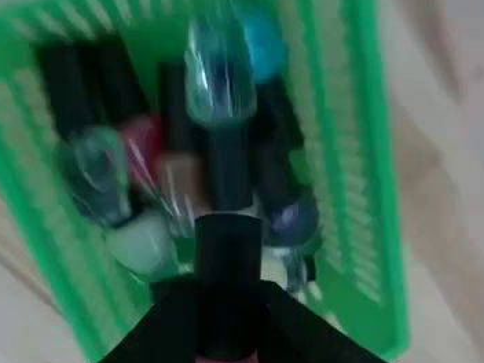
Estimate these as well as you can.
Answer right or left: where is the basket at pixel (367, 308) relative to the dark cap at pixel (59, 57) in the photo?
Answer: Right.
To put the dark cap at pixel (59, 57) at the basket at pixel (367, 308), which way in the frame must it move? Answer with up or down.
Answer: Down.
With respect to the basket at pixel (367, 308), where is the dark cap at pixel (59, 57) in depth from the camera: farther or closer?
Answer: Closer.
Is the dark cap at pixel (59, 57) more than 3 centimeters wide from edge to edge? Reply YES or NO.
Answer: NO.
